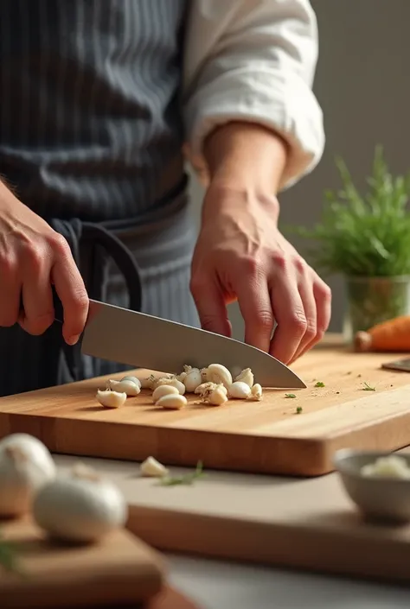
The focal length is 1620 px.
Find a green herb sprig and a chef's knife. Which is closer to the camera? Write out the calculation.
Green herb sprig: at (183, 478), depth ≈ 113.3 cm
Chef's knife: at (175, 346), depth ≈ 136.9 cm
Depths: 113.3 < 136.9
Closer to the camera: green herb sprig
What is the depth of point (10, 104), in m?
1.48
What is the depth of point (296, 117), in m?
1.57
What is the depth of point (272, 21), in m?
1.65
